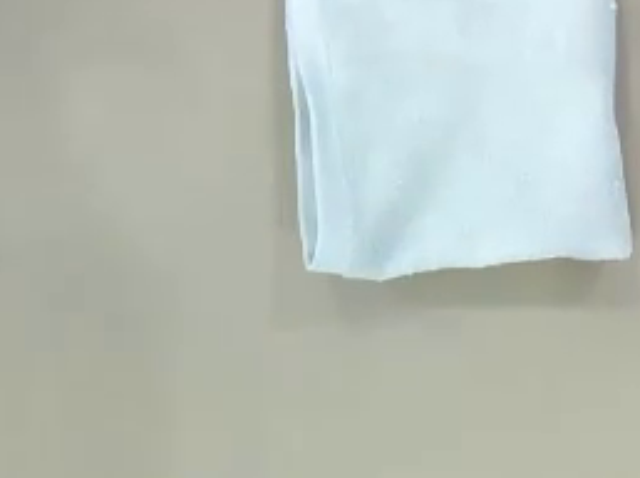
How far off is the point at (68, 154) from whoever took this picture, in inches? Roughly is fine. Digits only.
20
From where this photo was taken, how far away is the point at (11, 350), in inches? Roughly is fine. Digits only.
21
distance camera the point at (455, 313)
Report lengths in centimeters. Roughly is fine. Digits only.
47
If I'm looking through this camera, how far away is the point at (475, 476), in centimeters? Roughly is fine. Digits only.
47
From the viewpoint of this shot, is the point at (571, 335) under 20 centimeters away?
no
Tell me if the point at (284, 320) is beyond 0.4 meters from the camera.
yes
